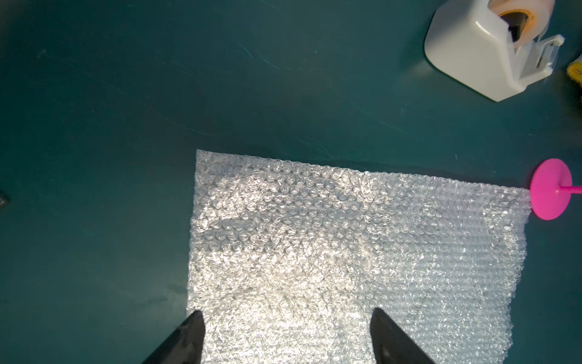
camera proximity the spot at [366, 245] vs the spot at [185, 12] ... the spot at [185, 12]
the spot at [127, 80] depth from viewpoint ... 0.171 m
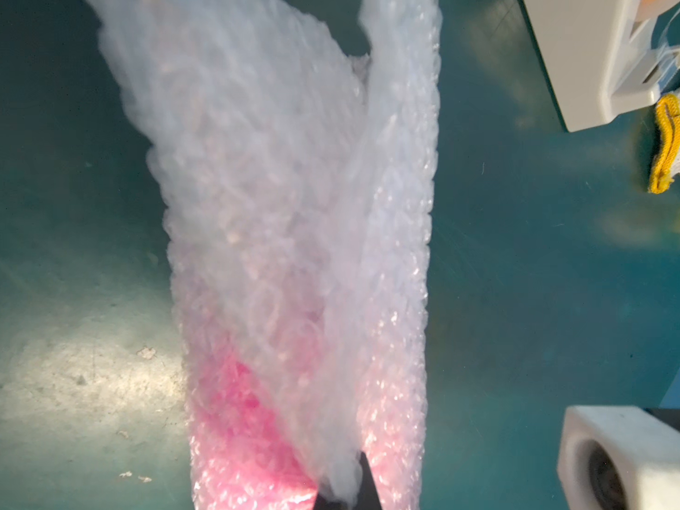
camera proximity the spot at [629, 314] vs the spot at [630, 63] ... the spot at [630, 63]
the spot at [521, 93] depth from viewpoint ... 0.187 m
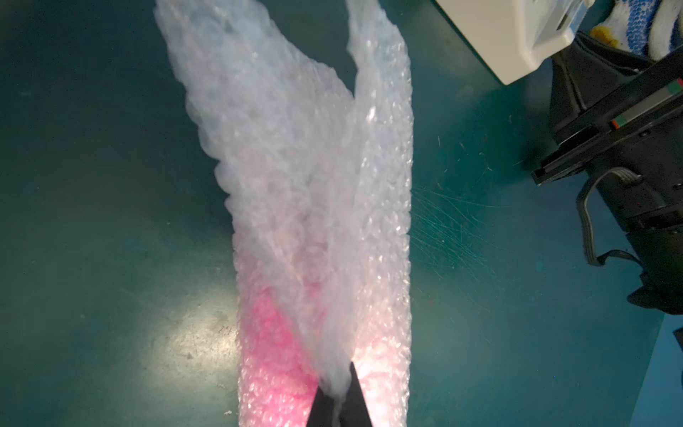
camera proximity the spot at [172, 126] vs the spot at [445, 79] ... the spot at [172, 126]
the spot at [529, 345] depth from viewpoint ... 0.264 m
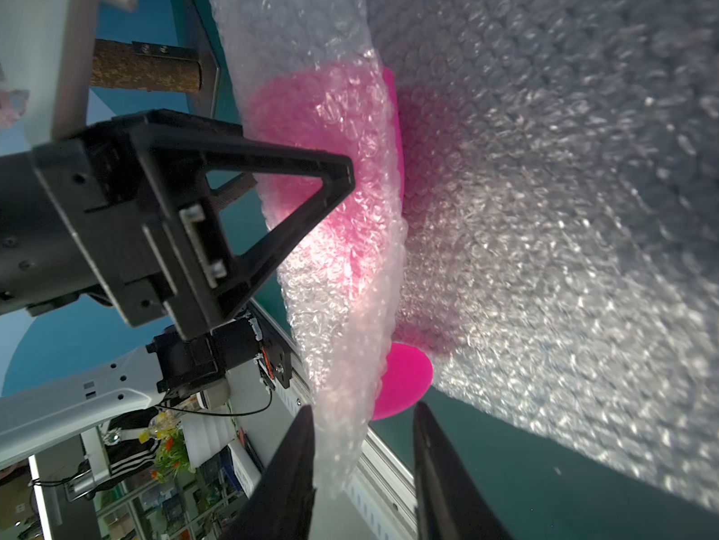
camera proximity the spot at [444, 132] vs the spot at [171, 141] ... the spot at [171, 141]
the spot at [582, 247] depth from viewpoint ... 0.126 m
